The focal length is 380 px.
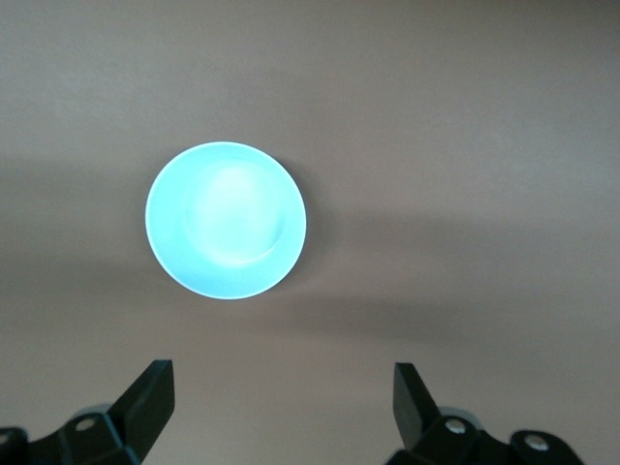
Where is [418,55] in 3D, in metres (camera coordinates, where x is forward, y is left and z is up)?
(0.305, -0.087, 0.146)

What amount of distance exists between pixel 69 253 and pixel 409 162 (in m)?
0.305

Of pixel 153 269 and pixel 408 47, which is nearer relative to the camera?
pixel 408 47

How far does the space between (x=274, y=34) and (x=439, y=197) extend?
19.2cm

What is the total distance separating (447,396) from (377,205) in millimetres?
200

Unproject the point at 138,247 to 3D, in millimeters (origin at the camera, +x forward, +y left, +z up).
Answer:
(325, 152, -12)

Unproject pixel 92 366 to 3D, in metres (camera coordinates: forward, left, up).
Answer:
(0.343, 0.203, -0.123)

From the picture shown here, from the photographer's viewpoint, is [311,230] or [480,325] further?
[480,325]

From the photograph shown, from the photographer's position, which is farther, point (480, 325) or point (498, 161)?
point (480, 325)

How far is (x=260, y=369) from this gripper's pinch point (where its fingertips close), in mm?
201

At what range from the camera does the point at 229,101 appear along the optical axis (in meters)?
0.306

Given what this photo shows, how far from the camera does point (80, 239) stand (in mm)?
322

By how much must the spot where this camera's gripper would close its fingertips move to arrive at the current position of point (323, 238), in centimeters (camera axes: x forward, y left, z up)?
(16.7, -2.0, 5.6)

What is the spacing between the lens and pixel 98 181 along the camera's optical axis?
0.314m

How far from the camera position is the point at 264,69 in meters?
0.303

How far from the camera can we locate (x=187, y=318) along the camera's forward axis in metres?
0.339

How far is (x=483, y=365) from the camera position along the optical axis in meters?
0.357

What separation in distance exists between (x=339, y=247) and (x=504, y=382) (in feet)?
0.694

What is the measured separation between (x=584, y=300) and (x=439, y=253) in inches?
5.91

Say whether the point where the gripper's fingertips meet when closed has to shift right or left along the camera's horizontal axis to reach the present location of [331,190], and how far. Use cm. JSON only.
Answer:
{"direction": "right", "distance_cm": 2.7}

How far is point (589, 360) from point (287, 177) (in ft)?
1.122

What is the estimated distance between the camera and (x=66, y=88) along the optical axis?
29.9 cm

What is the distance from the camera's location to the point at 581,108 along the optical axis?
1.042 feet

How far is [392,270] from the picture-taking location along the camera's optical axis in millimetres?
337

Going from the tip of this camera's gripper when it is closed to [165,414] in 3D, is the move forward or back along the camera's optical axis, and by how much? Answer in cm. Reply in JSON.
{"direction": "back", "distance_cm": 2.3}
